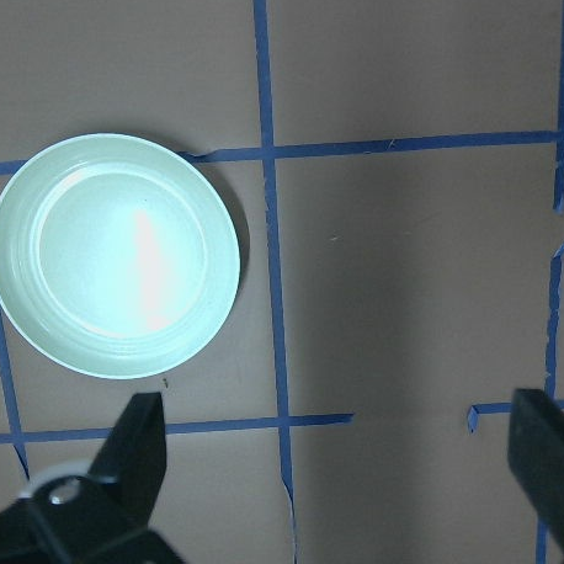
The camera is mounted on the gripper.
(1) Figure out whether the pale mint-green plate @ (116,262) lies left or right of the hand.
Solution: That's left.
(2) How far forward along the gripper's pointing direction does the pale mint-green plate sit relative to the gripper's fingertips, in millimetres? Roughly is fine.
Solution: Approximately 314 millimeters.
